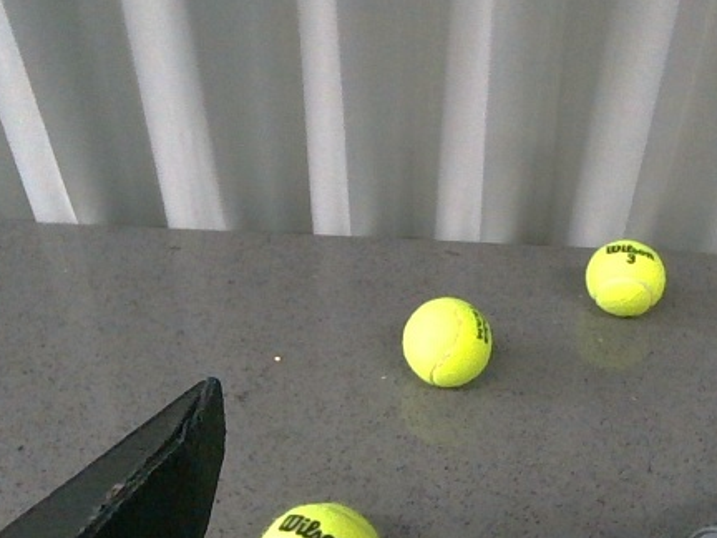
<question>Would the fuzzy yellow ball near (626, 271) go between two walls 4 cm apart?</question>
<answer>no</answer>
